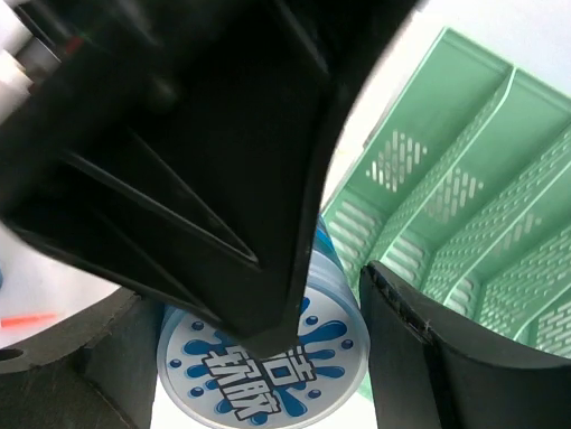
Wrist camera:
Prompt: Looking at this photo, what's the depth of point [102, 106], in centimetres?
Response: I'd say 6.3 centimetres.

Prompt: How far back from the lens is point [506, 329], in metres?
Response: Its depth is about 0.503 metres.

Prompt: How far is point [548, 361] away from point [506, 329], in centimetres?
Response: Straight line: 49.3 centimetres.

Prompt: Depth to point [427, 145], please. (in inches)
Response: Close to 21.6 inches.

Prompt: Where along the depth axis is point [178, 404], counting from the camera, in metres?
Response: About 0.134 metres.

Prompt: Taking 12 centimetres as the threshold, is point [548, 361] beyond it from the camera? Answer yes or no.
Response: no

